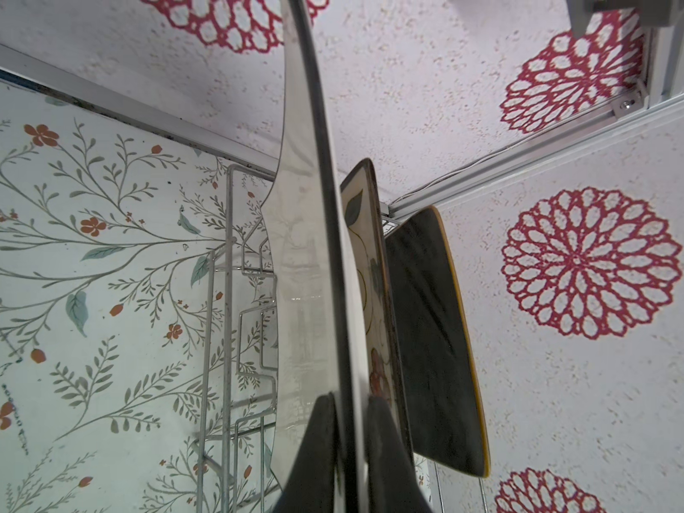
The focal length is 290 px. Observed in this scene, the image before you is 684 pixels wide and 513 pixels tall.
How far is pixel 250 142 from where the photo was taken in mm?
399

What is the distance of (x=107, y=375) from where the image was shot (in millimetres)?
236

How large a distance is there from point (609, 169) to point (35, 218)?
2.141 feet

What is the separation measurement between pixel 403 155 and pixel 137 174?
1.199 feet

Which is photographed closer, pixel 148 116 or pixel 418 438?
pixel 418 438

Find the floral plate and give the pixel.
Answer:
(367, 266)

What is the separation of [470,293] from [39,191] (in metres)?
0.568

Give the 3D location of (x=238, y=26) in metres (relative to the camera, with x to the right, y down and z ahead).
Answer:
(-0.094, -0.197, 0.262)

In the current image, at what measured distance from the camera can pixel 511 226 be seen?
19.10 inches

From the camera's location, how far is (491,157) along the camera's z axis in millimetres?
485

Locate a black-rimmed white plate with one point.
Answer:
(305,266)

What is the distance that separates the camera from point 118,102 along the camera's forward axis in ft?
0.967

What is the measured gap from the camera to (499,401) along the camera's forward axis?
1.551 feet

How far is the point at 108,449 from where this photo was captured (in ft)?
0.746

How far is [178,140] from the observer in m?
0.325

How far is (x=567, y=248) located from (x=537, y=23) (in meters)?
0.297

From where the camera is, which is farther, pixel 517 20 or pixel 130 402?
pixel 517 20

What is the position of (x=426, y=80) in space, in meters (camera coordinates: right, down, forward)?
(0.101, -0.197, 0.334)

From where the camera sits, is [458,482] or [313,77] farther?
[458,482]
